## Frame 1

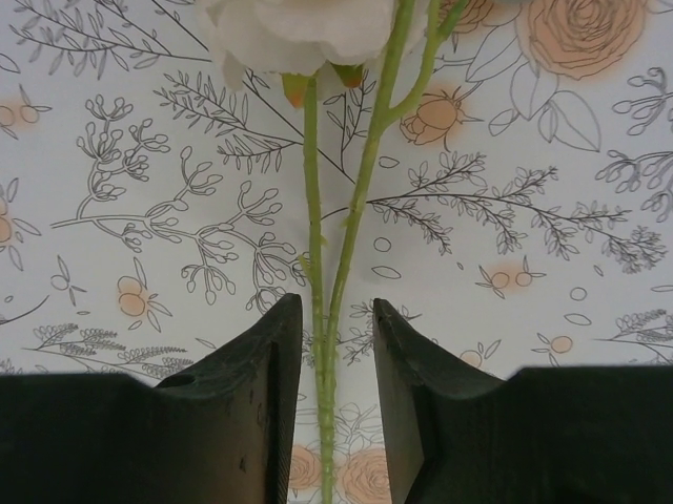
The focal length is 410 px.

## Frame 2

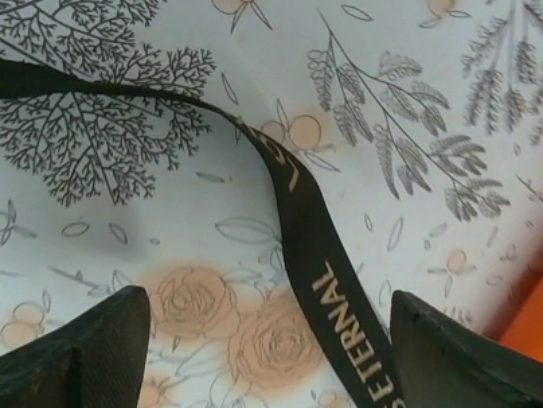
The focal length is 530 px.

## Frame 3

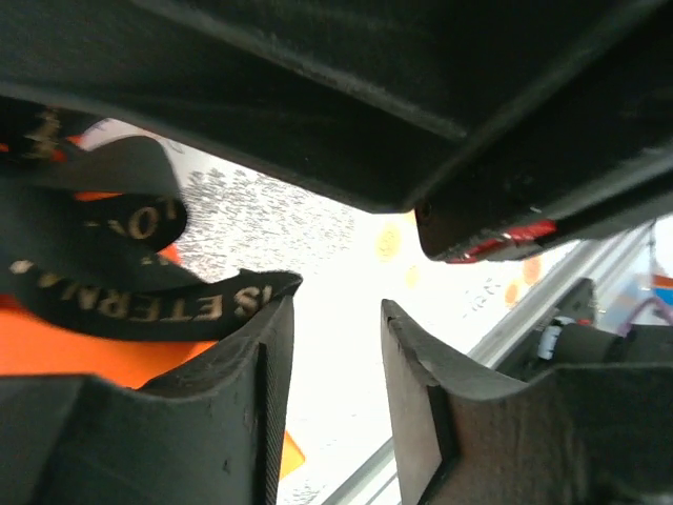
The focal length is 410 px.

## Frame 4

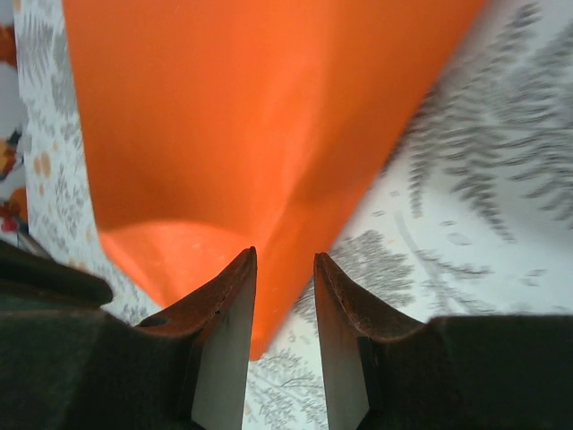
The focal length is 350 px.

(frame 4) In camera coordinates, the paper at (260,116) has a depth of 0.18 meters.
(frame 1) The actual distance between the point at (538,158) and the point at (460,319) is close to 0.07 meters.
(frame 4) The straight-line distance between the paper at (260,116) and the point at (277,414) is 0.23 meters.
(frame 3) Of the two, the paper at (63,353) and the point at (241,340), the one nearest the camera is the point at (241,340).
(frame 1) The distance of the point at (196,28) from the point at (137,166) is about 0.05 meters.
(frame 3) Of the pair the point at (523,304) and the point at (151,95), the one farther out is the point at (523,304).
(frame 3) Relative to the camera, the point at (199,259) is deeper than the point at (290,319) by 0.07 meters.
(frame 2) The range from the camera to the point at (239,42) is 0.15 meters.
